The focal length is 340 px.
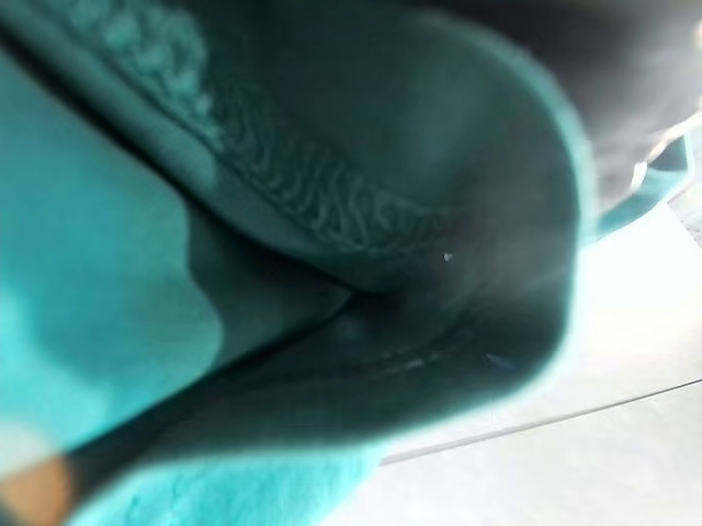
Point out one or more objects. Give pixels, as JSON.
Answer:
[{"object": "cloth", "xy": [219, 219]}]

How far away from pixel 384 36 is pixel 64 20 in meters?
0.057

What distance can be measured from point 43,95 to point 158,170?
2.1cm

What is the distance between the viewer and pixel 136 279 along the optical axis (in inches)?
2.69

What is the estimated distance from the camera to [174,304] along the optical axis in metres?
0.073

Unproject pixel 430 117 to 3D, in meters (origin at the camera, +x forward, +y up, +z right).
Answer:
(0.069, 0.034, 0.015)

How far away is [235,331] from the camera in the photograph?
0.260ft

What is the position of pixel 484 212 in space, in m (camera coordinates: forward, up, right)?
(0.075, 0.016, 0.028)

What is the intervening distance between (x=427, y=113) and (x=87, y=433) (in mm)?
90

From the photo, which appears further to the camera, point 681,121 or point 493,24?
point 681,121

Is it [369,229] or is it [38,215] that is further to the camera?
[369,229]

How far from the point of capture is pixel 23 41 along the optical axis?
0.061 m

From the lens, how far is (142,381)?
0.226 ft

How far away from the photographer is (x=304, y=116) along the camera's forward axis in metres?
0.072

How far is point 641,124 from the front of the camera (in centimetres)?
8.2

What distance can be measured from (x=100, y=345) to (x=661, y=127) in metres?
0.138

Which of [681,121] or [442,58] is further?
[681,121]

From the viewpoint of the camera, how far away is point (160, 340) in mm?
71
